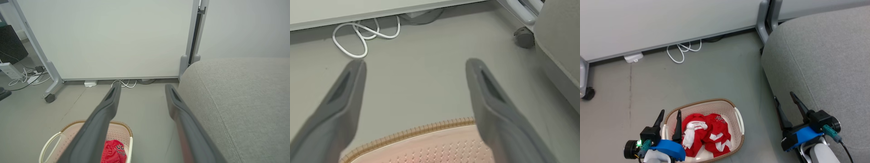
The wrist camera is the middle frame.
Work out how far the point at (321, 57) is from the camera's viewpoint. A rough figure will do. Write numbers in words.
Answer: sixty-nine centimetres
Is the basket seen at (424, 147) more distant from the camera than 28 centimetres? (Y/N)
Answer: Y
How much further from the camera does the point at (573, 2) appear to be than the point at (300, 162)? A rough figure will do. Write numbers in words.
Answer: forty-three centimetres
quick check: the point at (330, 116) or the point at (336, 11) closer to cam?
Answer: the point at (330, 116)
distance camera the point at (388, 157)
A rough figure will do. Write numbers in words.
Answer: forty-one centimetres
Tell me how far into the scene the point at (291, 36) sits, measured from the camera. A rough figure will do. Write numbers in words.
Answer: seventy-three centimetres
